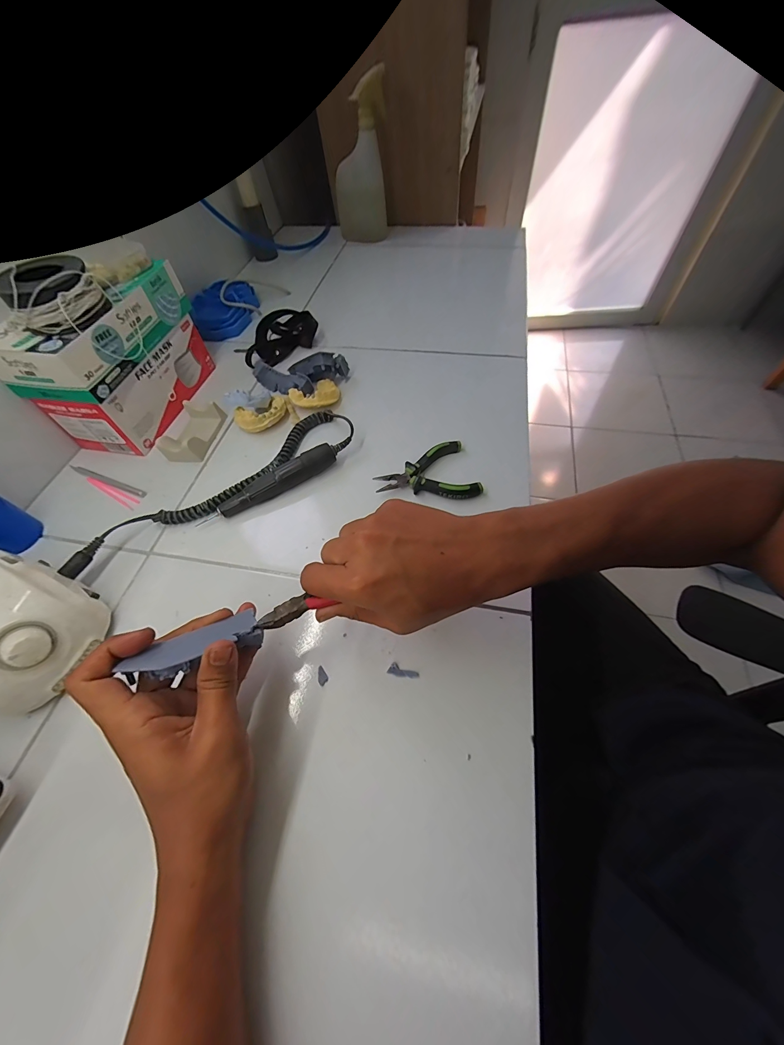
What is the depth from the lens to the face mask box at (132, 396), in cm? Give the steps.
Opposite edges: (64, 433), (212, 357)
Physical size across the line of sight ≈ 23.5 cm
Apparent size = sqrt((212 - 64)^2 + (433 - 357)^2) = 166 px
Focal length ≈ 360 px
Distance from the camera = focal length * physical size / apparent size = 360 * 23.5 / 166 = 51.0 cm
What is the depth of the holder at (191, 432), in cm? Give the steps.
Opposite edges: (216, 404), (170, 462)
Physical size across the line of sight ≈ 10.0 cm
Apparent size = sqrt((216 - 170)^2 + (462 - 404)^2) = 74 px
Distance from the camera = focal length * physical size / apparent size = 360 * 10.0 / 74 = 48.6 cm
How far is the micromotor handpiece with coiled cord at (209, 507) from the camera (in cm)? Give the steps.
Opposite edges: (72, 579), (351, 420)
Physical size across the line of sight ≈ 38.3 cm
Apparent size = sqrt((351 - 72)^2 + (579 - 420)^2) = 321 px
Distance from the camera = focal length * physical size / apparent size = 360 * 38.3 / 321 = 43.0 cm
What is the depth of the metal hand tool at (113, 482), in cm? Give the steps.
Opposite edges: (70, 467), (146, 495)
Physical size across the line of sight ≈ 10.5 cm
Apparent size = sqrt((146 - 70)^2 + (495 - 467)^2) = 81 px
Distance from the camera = focal length * physical size / apparent size = 360 * 10.5 / 81 = 46.7 cm
